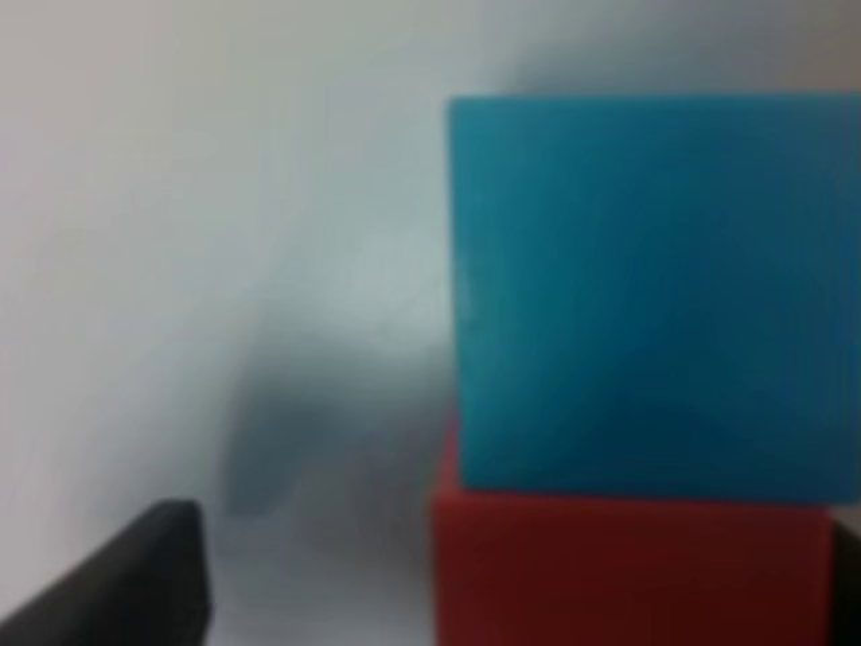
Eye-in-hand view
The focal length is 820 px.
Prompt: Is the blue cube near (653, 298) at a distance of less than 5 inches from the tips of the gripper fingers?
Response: yep

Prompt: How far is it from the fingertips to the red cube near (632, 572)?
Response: about 4.3 centimetres

